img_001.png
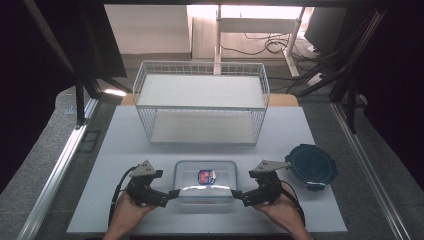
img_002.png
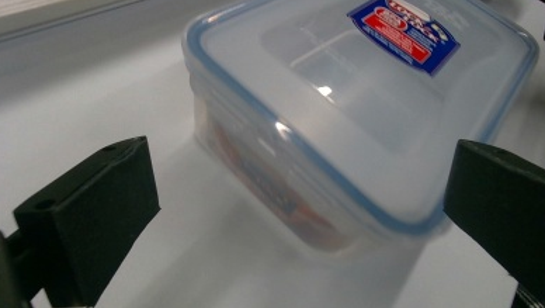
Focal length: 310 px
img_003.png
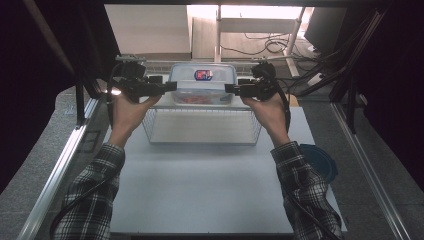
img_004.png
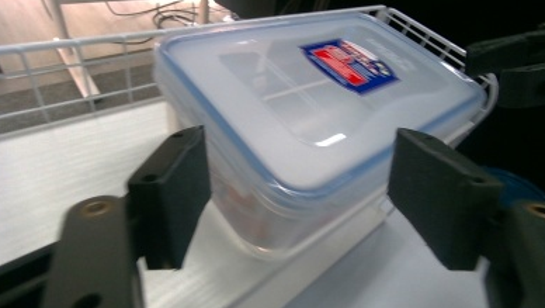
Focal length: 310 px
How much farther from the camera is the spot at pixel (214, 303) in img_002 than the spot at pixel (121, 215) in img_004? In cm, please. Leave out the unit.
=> 6.2
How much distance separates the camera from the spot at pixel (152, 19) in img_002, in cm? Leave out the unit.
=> 22.1
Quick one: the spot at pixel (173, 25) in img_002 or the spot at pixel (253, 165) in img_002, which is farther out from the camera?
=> spot at pixel (173, 25) in img_002
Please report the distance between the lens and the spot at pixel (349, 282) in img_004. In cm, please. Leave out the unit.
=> 38.1
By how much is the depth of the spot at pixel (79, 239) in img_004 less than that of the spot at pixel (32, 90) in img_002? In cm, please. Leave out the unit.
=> 10.4
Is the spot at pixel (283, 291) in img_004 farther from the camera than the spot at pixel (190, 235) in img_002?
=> Yes.
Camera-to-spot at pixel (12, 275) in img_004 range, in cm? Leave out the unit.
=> 6.7
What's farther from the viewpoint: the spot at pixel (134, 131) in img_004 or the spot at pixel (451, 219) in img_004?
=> spot at pixel (134, 131) in img_004
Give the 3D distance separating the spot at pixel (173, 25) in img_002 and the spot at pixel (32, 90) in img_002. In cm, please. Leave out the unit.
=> 9.9
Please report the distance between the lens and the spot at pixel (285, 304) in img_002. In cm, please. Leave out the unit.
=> 13.9
